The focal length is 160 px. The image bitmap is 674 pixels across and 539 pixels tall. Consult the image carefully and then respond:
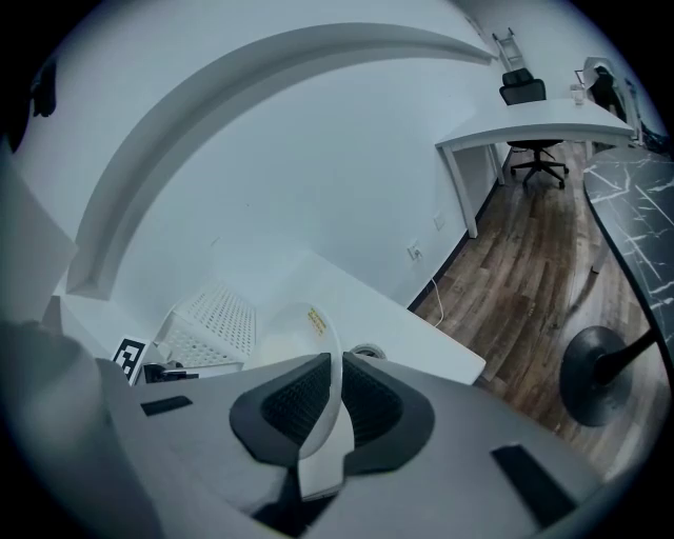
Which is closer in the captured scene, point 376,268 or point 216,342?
point 216,342

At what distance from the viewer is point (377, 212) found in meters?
0.672

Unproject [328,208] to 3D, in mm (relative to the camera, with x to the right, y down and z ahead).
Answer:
(-39, -242, 589)

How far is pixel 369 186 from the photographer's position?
24.59 inches

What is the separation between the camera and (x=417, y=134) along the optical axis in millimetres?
631

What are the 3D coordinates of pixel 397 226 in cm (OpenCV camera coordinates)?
(28.9, -21.8, 73.5)

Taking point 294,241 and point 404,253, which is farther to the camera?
point 404,253

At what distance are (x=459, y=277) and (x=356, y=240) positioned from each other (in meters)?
0.756

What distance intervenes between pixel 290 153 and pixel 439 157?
33.21 inches

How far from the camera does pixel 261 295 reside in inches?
22.89

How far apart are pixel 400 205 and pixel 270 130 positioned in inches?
25.11

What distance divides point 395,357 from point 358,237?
0.566m

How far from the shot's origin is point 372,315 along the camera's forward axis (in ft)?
0.746

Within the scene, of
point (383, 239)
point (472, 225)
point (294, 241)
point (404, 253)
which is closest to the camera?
point (294, 241)

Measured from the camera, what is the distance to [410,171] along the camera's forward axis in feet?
2.219

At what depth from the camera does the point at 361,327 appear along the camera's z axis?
222mm

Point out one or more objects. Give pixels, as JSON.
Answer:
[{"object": "plate", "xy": [298, 327]}]

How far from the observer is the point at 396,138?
1.971 feet
